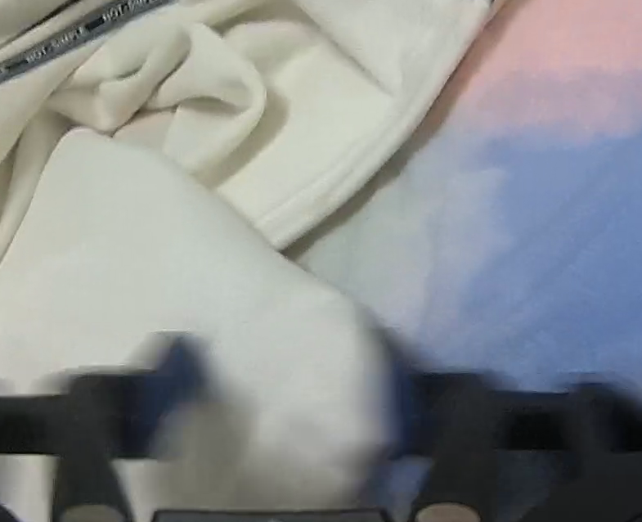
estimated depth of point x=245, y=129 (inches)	10
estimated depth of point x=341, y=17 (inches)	9
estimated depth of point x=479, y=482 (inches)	3
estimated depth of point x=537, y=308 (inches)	6
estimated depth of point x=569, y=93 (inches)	8
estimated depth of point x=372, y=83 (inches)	9
